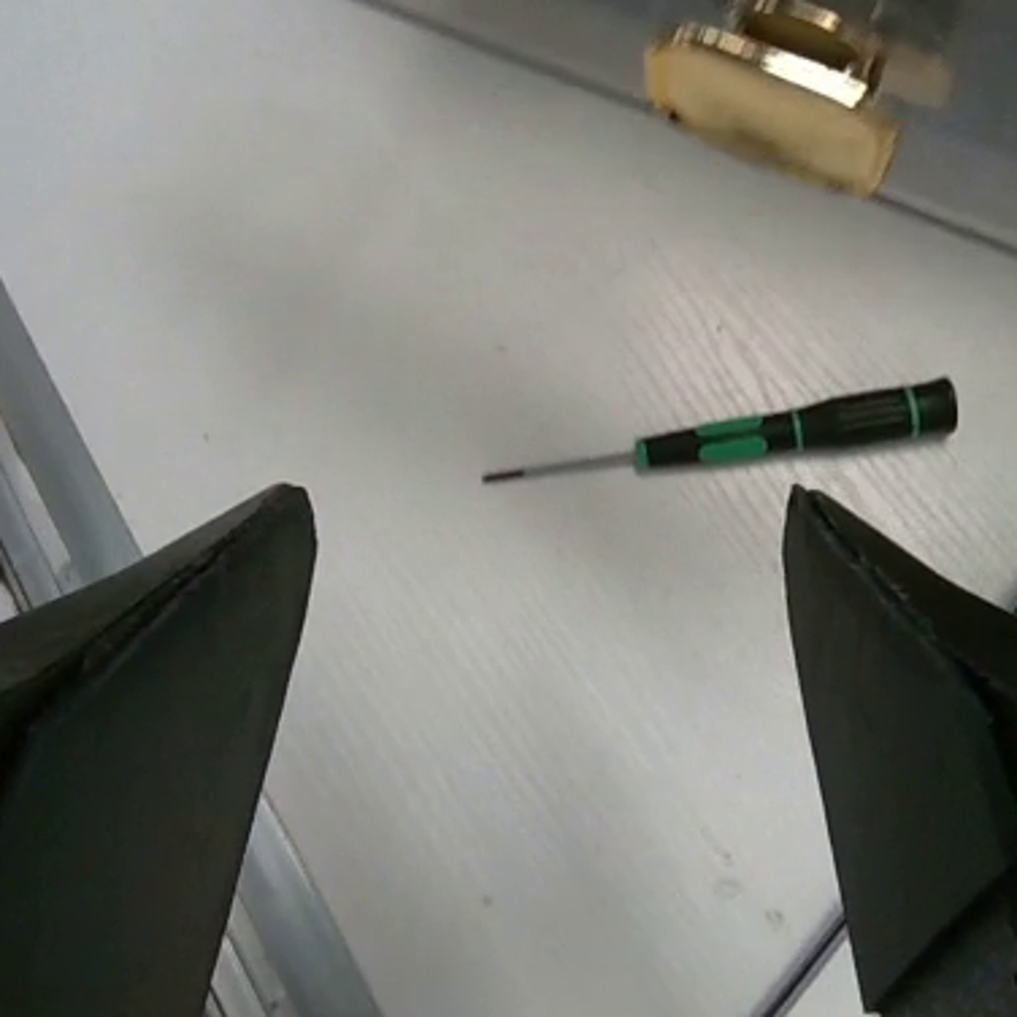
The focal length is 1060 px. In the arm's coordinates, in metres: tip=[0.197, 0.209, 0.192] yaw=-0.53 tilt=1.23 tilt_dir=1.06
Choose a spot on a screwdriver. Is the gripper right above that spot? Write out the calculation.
Screwdriver: pixel (899, 412)
Spot straight below the gripper: (612, 648)
Gap right in the image ≈ 0.087 m
Gap up in the image ≈ 0.067 m
Image right, in the arm's axes = (cos(yaw), sin(yaw)) = (cos(-0.53), sin(-0.53)) = (0.863, -0.506)
Image up, in the arm's axes = (-sin(yaw), cos(yaw)) = (0.506, 0.863)
Move = gap right · image right + gap up · image up = 0.087 · (0.863, -0.506) + 0.067 · (0.506, 0.863) = (0.109, 0.014) m
New position = tip + move = (0.197, 0.209) + (0.109, 0.014) = (0.306, 0.223) m
Distance to move = √(0.109² + 0.014²) = 0.110 m
Lined up (within 0.02 m)? 0.110 ≥ 0.02, so no
